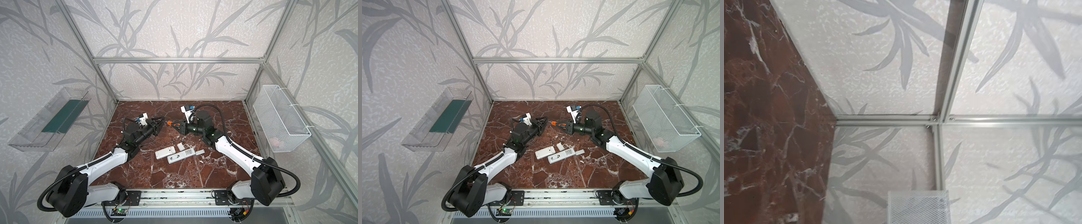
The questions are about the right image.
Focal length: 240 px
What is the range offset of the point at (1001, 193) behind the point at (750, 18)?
Roughly 14.9 inches.
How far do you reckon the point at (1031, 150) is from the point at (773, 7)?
Roughly 33.8 inches.
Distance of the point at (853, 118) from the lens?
Roughly 34.9 inches.
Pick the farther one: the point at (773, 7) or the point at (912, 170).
The point at (912, 170).
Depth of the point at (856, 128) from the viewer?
Roughly 35.2 inches.
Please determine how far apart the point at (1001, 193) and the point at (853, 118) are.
Roughly 22.7 inches.
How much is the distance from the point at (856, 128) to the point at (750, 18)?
Roughly 21.3 inches.
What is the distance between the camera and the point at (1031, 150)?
Roughly 33.1 inches.
